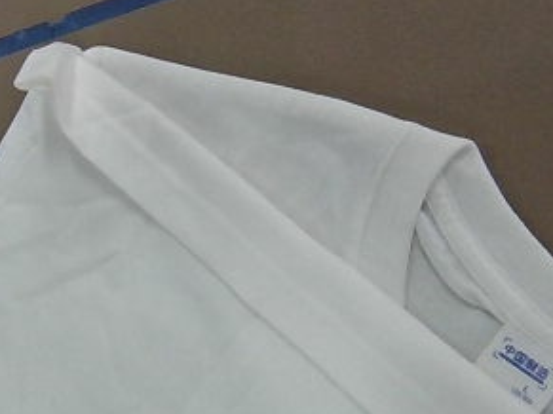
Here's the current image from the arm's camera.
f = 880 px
1. Say the depth of the point at (x=439, y=289).
about 14.3 inches
2. Which is at less depth: the point at (x=92, y=97) or the point at (x=506, y=291)?
the point at (x=506, y=291)
3. In this picture, how far from the camera is the point at (x=434, y=145)?
about 14.4 inches
4. is the point at (x=346, y=78) closer than 6 inches to the camera
no
5. Say the depth of the point at (x=92, y=316).
about 16.0 inches
6. How much distance separates the camera from the point at (x=88, y=179)?
about 16.0 inches
